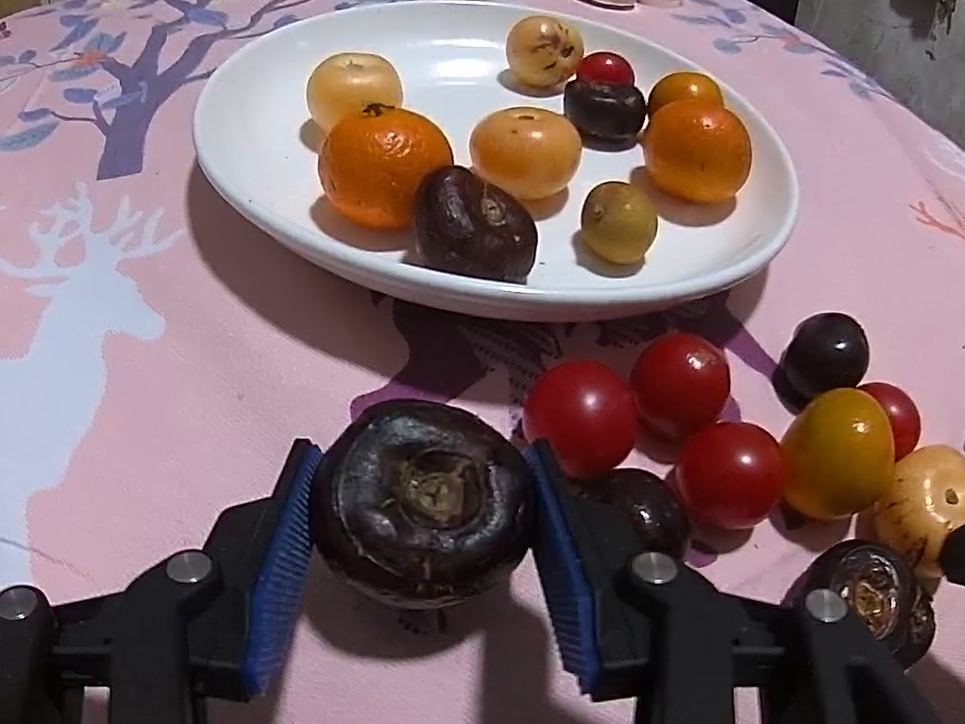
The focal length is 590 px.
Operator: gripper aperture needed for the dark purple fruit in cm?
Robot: 4.1 centimetres
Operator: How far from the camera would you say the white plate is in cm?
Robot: 24.3 centimetres
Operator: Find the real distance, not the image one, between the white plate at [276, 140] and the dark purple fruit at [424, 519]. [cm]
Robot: 19.0 centimetres
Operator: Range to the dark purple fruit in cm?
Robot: 10.1 centimetres
